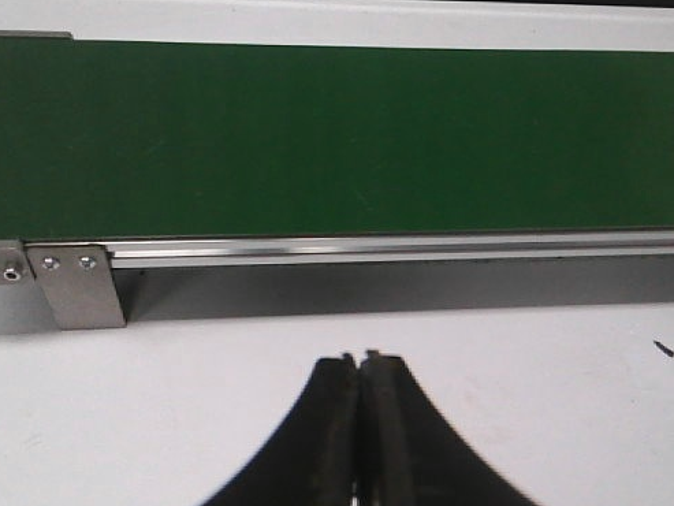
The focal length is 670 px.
distance camera pixel (506, 174)
A. 35.9 centimetres
B. 68.1 centimetres
-> A.
which of pixel (259, 189) and pixel (383, 15) does the camera see from farther away
A. pixel (383, 15)
B. pixel (259, 189)
-> A.
How far from the camera would you say pixel (427, 298) is?
A. 39.2 centimetres
B. 22.6 centimetres
-> A.
From this vantage point, how far off is pixel (334, 446)?
A. 8.6 centimetres
B. 5.2 centimetres
C. 14.4 centimetres
D. 24.0 centimetres
-> A.
